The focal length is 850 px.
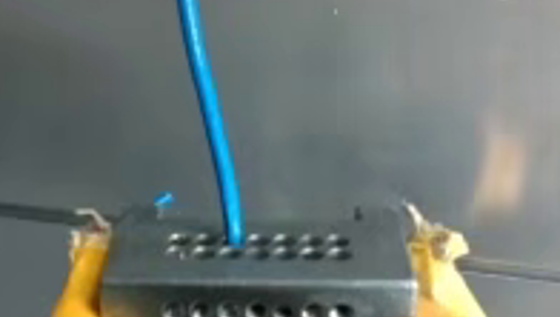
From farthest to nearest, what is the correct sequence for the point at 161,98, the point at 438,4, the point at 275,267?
the point at 161,98 > the point at 438,4 > the point at 275,267

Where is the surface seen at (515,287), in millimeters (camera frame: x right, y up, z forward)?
(61, -33, 220)

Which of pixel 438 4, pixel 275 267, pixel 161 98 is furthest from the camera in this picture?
pixel 161 98

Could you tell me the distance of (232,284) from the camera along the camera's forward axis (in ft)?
0.374

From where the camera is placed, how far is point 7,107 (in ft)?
0.821

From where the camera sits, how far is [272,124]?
0.755 feet

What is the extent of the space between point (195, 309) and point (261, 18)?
0.124 meters

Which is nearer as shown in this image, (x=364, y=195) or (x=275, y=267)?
(x=275, y=267)

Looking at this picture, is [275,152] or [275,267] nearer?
[275,267]

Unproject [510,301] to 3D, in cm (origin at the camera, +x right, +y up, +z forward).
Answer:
(5.9, -3.7, 22.1)

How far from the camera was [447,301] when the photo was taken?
0.120 metres

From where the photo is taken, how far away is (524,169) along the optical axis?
215 mm

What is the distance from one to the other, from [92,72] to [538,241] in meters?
0.128

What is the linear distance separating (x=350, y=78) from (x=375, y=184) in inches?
1.12

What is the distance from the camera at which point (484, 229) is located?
0.220 metres

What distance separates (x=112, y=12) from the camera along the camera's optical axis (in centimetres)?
23.7

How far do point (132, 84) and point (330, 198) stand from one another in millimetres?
64

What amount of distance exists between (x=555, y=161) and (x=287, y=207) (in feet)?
0.229

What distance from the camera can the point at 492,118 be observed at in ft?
0.706

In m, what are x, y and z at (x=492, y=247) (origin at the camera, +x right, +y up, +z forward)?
(0.055, -0.023, 0.220)

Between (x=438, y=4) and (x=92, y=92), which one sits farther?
(x=92, y=92)

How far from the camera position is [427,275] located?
0.125m
